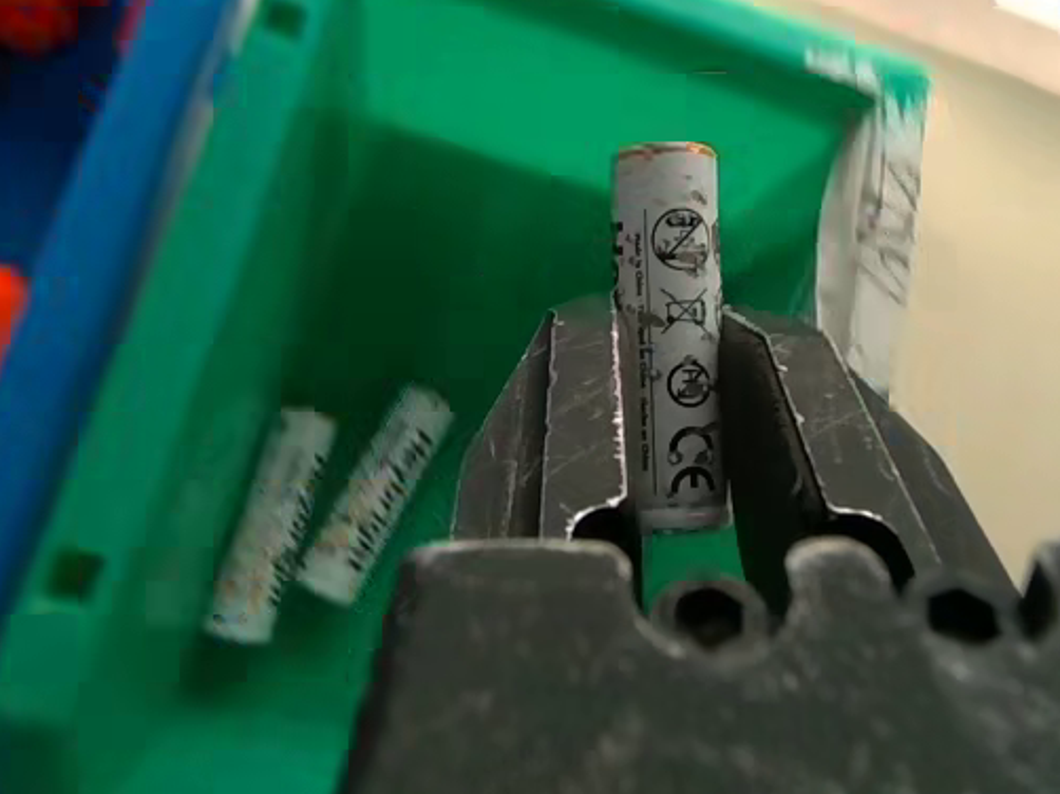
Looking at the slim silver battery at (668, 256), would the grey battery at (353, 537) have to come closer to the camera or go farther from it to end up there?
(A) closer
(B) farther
(A)

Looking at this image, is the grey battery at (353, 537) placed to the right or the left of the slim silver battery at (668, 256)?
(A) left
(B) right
(A)

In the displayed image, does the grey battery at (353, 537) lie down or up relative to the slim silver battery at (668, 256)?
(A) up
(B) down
(B)

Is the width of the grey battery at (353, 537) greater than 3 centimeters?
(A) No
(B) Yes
(A)

